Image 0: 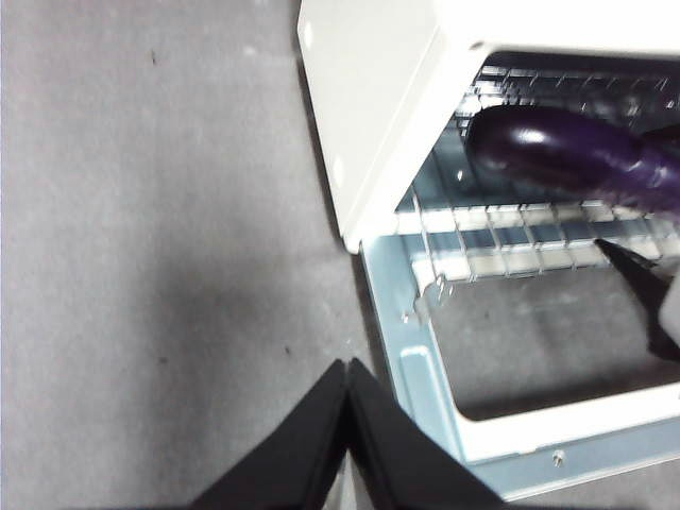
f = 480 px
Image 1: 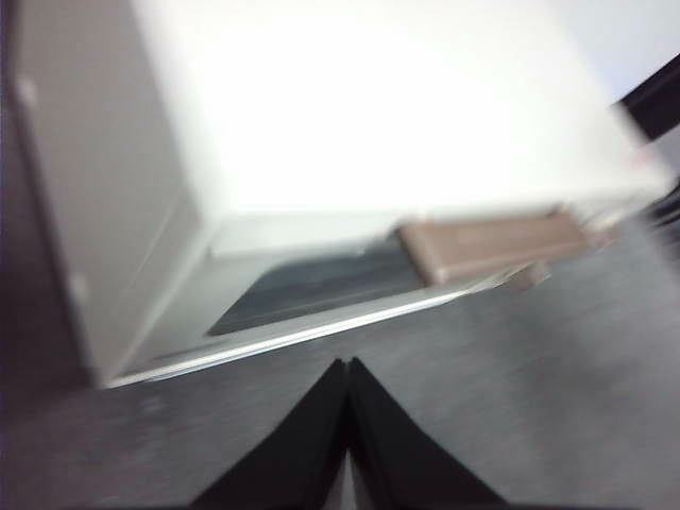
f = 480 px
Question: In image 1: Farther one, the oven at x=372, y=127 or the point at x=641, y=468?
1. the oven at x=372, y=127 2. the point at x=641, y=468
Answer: 2

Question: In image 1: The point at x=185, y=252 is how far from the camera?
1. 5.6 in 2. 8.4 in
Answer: 1

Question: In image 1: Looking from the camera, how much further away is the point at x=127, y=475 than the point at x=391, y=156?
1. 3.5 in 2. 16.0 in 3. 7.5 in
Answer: 1

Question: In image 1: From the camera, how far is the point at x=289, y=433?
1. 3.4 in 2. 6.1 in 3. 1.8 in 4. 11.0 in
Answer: 1

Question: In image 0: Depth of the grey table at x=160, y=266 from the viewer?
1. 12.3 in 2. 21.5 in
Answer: 1

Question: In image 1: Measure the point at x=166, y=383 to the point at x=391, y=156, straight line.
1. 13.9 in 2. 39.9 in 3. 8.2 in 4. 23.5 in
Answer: 3

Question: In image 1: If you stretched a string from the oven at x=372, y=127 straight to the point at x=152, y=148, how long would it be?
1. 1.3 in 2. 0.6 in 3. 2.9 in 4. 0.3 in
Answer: 3

